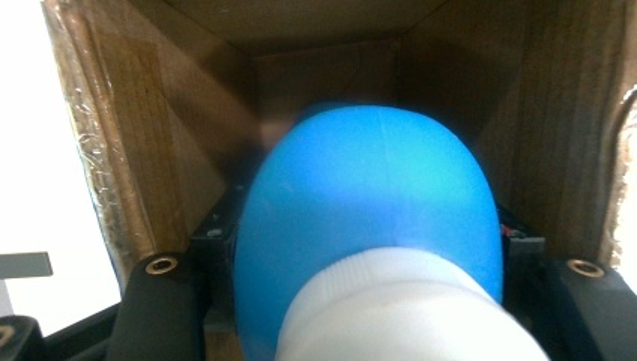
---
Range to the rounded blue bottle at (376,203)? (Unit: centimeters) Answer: 6.6
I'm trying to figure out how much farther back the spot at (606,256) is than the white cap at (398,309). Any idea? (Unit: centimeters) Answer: 2.3
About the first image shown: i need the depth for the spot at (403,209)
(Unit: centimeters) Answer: 6.6
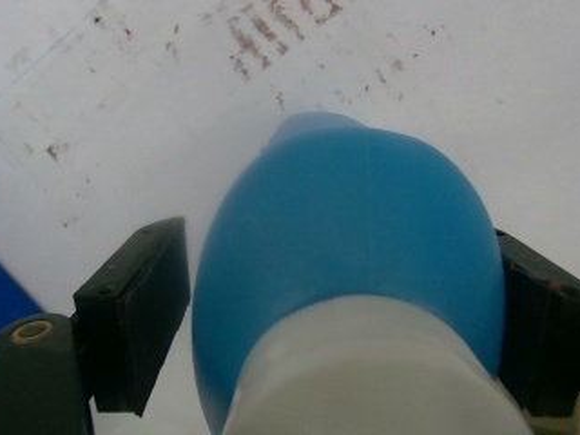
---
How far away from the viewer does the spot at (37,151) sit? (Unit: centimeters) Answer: 22.3
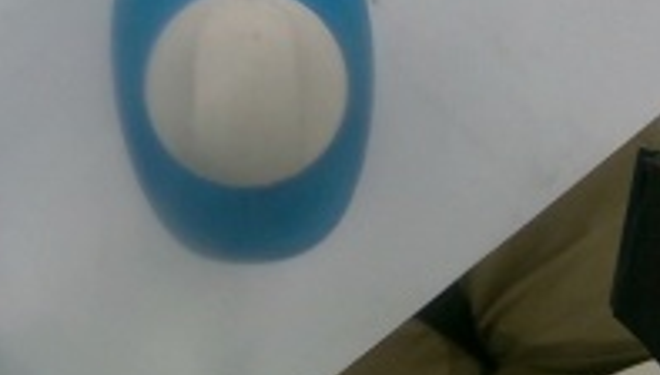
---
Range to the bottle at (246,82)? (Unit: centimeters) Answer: 10.7
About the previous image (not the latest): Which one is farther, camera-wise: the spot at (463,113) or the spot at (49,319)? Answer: spot at (463,113)
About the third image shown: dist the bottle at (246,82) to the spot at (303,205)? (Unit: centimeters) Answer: 4.2
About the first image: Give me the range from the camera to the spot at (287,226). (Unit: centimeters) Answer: 6.9
